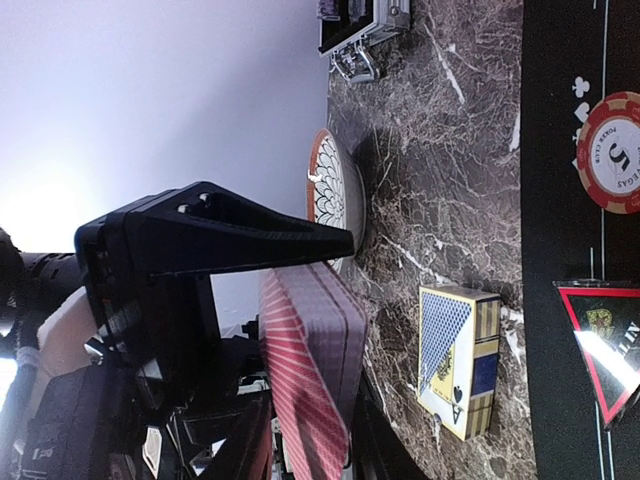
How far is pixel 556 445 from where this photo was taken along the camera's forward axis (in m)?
0.115

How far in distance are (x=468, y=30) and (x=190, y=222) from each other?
0.198 meters

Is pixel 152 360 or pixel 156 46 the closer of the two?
pixel 152 360

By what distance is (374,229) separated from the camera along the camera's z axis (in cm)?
36.4

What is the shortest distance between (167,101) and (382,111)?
0.384m

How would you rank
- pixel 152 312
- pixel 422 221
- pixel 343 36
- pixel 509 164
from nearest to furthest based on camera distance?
pixel 152 312
pixel 509 164
pixel 422 221
pixel 343 36

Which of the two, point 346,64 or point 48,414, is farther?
point 346,64

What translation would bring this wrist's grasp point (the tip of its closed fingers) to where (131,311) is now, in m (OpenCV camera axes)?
(-0.065, -0.026, 0.017)

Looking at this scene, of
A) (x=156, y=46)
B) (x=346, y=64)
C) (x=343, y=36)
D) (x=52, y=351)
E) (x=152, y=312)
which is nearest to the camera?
(x=52, y=351)

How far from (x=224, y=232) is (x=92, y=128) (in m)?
0.565

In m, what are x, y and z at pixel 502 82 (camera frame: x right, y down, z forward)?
(0.105, -0.086, 0.153)

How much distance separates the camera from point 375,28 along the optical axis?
0.244 m

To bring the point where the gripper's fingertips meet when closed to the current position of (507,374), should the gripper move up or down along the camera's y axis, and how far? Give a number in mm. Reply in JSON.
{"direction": "down", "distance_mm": 24}

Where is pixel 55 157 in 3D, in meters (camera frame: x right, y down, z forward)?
(-0.474, -0.154, 0.502)

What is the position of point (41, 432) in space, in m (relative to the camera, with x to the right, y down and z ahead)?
(-0.067, 0.047, 0.057)

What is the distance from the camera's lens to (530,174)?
14.2 centimetres

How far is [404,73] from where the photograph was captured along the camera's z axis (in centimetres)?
26.6

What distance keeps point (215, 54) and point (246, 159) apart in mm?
192

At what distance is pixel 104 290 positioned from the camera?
4.31 inches

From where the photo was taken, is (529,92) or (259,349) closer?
(529,92)

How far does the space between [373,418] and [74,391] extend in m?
0.082

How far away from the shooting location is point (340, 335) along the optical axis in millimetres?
83

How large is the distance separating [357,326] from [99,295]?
0.095 m

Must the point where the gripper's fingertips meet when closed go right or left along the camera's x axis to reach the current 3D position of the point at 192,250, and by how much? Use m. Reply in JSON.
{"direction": "left", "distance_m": 0.039}

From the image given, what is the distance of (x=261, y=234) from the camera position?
11.7 cm

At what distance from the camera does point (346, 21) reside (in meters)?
0.351

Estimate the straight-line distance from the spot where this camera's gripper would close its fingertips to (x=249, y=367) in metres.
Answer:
0.087
